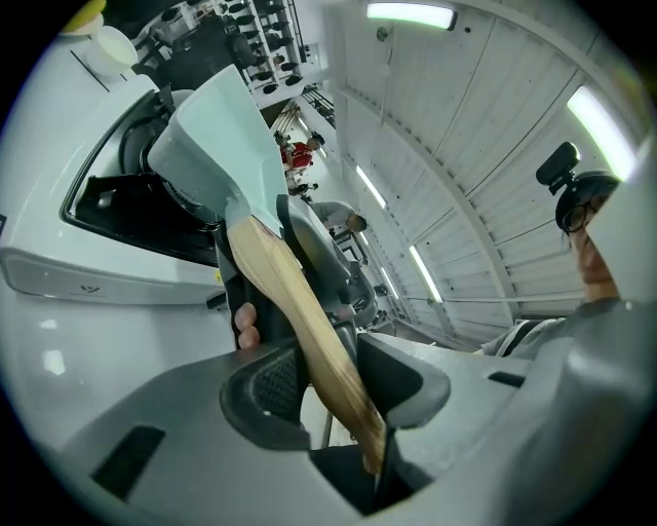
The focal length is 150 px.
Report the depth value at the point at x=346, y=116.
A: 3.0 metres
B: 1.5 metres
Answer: A: 3.0 metres
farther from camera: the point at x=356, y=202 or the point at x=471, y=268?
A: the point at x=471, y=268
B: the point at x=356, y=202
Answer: B: the point at x=356, y=202
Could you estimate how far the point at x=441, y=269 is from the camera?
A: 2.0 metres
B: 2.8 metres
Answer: B: 2.8 metres
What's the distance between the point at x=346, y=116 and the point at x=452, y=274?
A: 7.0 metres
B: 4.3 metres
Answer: B: 4.3 metres
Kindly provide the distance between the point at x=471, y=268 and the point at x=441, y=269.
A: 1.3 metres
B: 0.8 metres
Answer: B: 0.8 metres
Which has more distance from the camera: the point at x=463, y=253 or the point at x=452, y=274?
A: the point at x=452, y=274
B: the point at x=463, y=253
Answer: A: the point at x=452, y=274
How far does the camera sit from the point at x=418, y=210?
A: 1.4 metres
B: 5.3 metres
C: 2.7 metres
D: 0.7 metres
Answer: C: 2.7 metres
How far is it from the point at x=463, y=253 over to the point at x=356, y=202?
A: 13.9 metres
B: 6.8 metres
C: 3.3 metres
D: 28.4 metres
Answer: C: 3.3 metres
